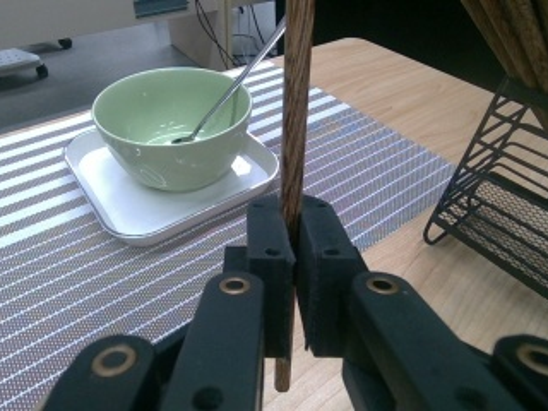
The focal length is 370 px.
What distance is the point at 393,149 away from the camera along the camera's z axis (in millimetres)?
371

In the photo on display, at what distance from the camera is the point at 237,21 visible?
1823 mm

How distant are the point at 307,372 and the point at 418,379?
173 millimetres

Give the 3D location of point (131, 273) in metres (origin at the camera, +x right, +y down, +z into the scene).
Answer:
(-0.097, 0.046, 0.246)

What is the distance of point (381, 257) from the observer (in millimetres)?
273

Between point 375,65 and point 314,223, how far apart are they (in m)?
0.482

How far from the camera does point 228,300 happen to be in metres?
0.067

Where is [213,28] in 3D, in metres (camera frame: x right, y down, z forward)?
(-0.258, -0.747, 1.547)

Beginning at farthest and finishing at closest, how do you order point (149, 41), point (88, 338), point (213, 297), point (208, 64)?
point (149, 41), point (208, 64), point (88, 338), point (213, 297)

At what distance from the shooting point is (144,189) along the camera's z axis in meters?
0.301

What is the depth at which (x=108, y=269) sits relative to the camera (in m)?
0.246

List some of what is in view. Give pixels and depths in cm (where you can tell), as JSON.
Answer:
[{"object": "metal spoon", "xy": [245, 72]}, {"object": "stick", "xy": [297, 103]}, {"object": "green bowl", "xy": [172, 124], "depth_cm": 33.2}, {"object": "white square plate", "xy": [142, 214], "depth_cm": 28.1}]

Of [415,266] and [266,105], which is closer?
[415,266]

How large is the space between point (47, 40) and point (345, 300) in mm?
1466

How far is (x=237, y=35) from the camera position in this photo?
1.791 meters

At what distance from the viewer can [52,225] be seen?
0.886 feet

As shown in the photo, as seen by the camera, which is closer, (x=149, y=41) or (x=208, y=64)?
(x=208, y=64)

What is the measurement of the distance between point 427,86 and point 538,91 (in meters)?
0.317
